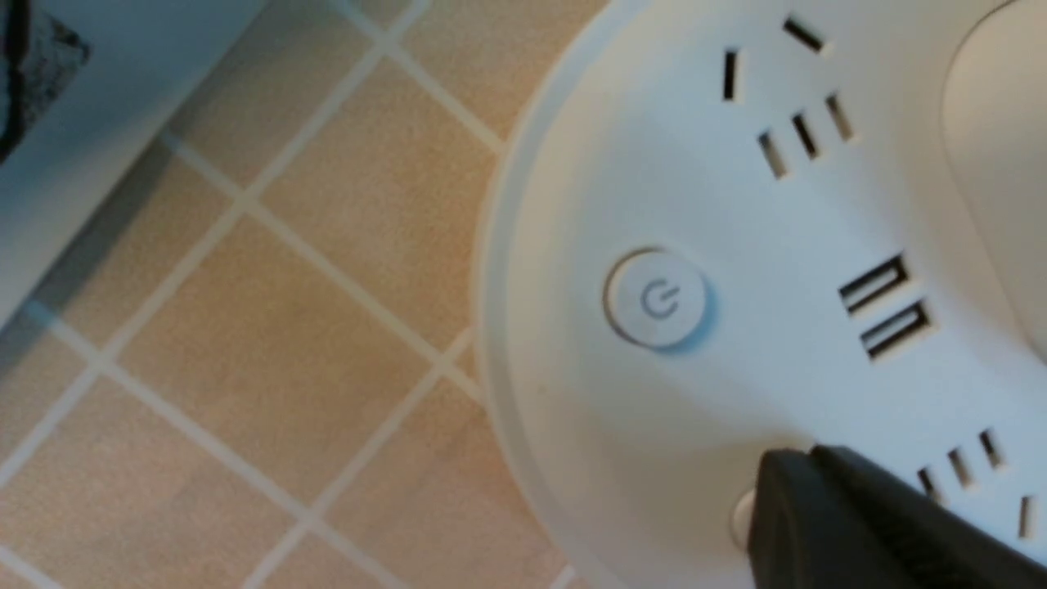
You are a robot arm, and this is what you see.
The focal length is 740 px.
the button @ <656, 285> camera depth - 4 in
